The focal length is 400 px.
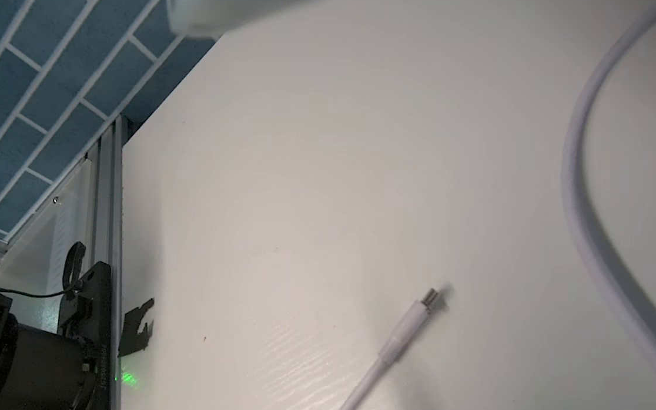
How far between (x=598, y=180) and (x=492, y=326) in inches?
2.31

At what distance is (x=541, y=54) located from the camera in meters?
0.199

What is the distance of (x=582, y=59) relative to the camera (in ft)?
0.620

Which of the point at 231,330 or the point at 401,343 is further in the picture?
the point at 231,330

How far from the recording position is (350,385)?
164mm

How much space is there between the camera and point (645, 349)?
132 millimetres

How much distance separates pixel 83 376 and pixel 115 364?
0.90 inches

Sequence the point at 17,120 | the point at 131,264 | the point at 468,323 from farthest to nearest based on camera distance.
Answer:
1. the point at 17,120
2. the point at 131,264
3. the point at 468,323

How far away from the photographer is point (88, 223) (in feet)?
1.202

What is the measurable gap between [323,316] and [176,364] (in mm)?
105

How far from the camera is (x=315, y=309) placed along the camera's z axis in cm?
18.9

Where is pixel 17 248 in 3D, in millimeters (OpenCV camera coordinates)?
(-414, 49, 455)

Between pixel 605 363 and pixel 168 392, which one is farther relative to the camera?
pixel 168 392

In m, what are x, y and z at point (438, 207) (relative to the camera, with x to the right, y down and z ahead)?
(0.045, 0.003, 0.185)

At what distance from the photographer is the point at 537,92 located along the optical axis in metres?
0.191

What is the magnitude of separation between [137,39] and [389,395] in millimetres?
401

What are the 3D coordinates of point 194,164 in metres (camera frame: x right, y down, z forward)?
(-0.107, -0.030, 0.309)

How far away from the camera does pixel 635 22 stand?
0.186 meters

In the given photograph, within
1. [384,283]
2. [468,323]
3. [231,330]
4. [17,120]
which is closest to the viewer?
[468,323]

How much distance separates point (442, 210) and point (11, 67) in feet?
1.434

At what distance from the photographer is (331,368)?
0.171m

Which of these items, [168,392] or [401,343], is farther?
[168,392]

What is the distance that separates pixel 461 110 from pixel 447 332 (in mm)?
96
